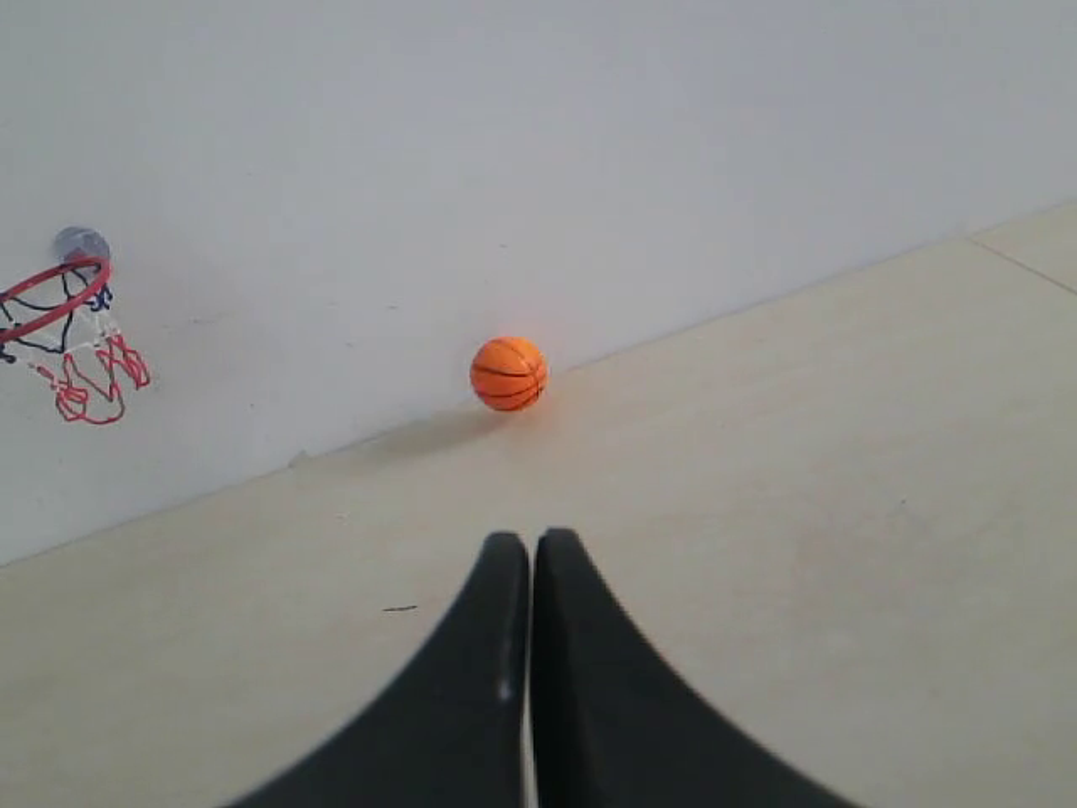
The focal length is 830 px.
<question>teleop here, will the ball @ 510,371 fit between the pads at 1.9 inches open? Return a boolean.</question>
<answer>false</answer>
